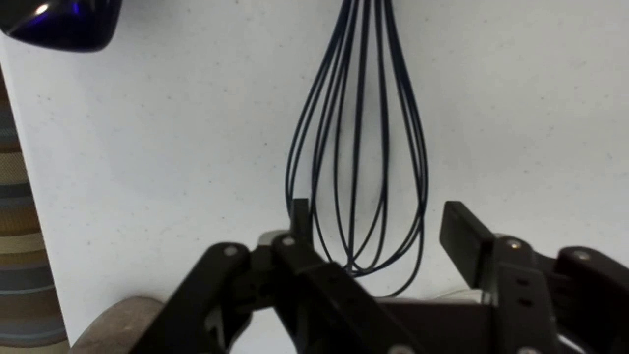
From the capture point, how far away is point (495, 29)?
0.522 ft

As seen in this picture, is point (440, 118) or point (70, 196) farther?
point (70, 196)

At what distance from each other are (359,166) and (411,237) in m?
0.058

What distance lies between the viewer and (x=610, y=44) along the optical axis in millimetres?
161

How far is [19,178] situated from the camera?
26.6cm

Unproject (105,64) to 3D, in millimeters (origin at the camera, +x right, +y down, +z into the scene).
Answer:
(-98, -53, 170)

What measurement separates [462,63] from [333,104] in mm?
62

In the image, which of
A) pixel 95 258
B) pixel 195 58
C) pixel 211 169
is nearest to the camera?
pixel 195 58

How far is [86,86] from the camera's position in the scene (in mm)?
175

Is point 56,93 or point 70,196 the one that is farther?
point 70,196

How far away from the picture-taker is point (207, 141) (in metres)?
0.188

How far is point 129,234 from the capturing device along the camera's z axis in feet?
0.719

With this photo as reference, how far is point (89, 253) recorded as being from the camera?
227 millimetres

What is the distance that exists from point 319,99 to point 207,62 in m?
0.055

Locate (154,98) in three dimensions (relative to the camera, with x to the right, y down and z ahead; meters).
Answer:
(-0.078, -0.039, 0.178)

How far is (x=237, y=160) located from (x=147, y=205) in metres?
0.063

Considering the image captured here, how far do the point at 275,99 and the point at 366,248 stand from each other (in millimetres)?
105

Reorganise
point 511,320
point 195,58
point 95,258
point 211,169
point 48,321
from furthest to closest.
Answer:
1. point 48,321
2. point 95,258
3. point 211,169
4. point 195,58
5. point 511,320

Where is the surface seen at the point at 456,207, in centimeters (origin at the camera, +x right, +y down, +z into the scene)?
(6.1, 1.3, 15.4)

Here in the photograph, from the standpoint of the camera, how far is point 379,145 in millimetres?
187

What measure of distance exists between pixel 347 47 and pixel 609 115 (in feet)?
0.438

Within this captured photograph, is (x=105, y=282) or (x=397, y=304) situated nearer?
(x=397, y=304)

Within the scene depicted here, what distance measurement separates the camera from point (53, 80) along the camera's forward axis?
6.84 inches
